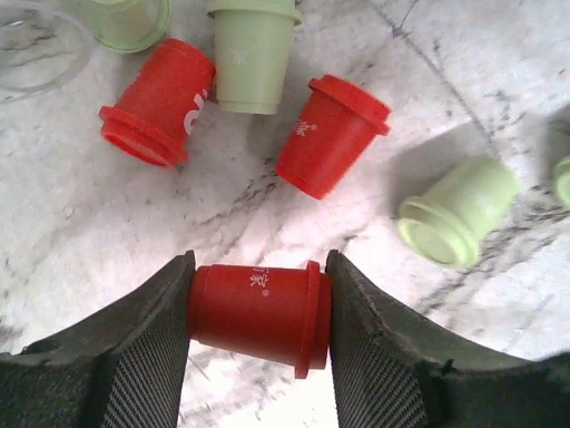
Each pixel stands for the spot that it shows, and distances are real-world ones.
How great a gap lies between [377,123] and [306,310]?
7.6 centimetres

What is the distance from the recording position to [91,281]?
0.18 metres

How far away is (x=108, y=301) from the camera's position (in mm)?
187

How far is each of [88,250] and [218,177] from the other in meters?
0.06

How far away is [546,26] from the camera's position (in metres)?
0.20

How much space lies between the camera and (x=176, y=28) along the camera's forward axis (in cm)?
18.1

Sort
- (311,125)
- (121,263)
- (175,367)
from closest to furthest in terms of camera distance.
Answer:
(175,367) → (311,125) → (121,263)

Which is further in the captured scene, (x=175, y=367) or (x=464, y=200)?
(x=464, y=200)

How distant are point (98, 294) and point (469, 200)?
15.8 centimetres

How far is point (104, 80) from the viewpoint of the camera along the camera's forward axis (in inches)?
7.04

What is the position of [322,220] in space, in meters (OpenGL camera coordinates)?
(0.016, -0.003, -0.195)

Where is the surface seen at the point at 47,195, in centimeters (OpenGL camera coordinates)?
(-10.1, 0.8, -18.0)

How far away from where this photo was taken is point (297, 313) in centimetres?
12.5

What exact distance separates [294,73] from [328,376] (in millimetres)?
137

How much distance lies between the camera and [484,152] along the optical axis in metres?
0.20

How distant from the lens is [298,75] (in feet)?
0.62

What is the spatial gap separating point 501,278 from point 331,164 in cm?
10.5

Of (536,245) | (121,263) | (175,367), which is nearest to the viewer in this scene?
(175,367)

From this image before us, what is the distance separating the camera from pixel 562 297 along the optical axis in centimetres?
21.3

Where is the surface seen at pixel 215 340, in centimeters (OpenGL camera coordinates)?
(-2.1, -3.8, -13.3)

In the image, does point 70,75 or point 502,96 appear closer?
point 70,75

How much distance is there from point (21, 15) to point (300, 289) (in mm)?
159
